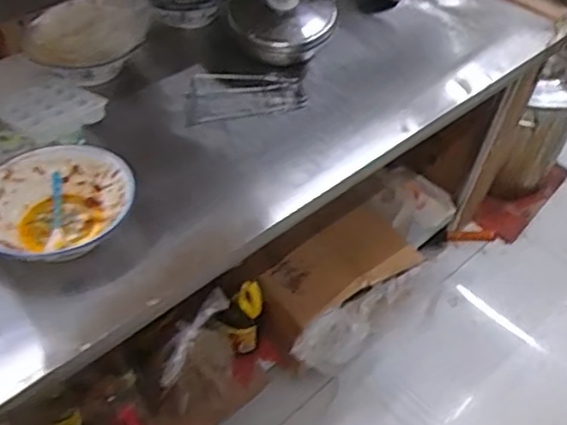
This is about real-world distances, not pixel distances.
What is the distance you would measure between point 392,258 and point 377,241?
0.169 ft

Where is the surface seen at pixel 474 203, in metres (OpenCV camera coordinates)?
(0.588, -0.028, 1.895)

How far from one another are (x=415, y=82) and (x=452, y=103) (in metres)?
0.089

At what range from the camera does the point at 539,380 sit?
67.10 inches

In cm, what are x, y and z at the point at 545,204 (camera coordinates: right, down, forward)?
(89.9, -2.8, 211.2)

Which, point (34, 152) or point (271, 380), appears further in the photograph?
point (271, 380)

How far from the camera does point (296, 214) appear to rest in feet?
3.334

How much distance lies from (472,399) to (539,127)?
33.22 inches

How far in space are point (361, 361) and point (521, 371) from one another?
0.460m

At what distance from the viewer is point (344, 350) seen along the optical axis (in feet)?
4.245

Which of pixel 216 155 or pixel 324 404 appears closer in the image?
pixel 216 155

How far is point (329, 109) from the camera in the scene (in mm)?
1157

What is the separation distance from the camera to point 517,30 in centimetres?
136.8

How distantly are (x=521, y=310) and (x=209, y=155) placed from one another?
123.5cm

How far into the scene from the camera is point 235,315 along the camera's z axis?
1.359 m

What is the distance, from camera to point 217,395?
139.1 centimetres

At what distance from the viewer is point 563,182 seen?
7.212ft

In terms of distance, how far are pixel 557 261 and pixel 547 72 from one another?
59.0cm

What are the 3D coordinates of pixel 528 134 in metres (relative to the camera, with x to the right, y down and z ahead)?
(0.752, -0.241, 1.890)

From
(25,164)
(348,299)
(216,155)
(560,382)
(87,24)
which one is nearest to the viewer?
(25,164)

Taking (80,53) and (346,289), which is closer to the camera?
(80,53)

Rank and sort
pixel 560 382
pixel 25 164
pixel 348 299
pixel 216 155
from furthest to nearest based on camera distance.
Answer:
pixel 560 382, pixel 348 299, pixel 216 155, pixel 25 164

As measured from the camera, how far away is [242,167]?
1.028 metres
